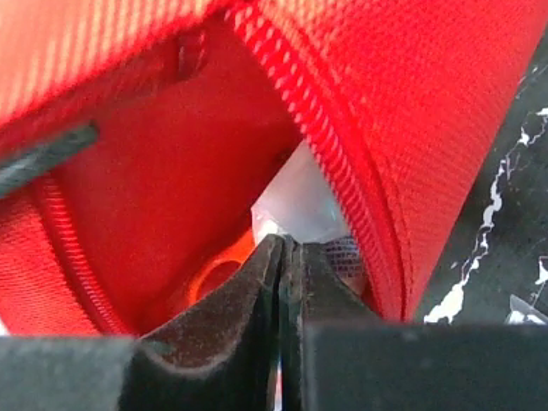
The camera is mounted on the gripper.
What's the range from the camera to point column 499, row 303?
[1] 1.344 metres
[2] 0.127 metres
[3] 0.279 metres
[4] 0.612 metres
Answer:
3
How far is it from point column 350, row 163 over to point column 72, row 377?
[1] 0.155 metres
[2] 0.072 metres
[3] 0.333 metres
[4] 0.714 metres
Answer:
2
Which has the larger depth value, point column 28, row 44 or point column 72, row 377?
[1] point column 28, row 44
[2] point column 72, row 377
Answer:
1
Which one is closer to the lens, point column 82, row 4 or point column 493, row 308, in this image?
[1] point column 82, row 4
[2] point column 493, row 308
Answer:
1
